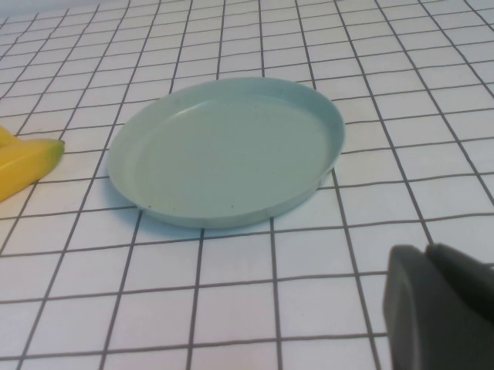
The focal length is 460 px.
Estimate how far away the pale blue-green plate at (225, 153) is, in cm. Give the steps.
Real span ≈ 18.0 cm
Edge pixels: (108, 163), (343, 143)
Span in pixels = √((343 − 108)² + (163 − 143)²) = 236 px
Distance from the camera = focal length × real span / span in pixels = 460 × 18.0 / 236 = 35.1 cm
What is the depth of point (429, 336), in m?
0.078
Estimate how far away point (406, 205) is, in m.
0.318
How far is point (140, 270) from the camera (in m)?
0.300
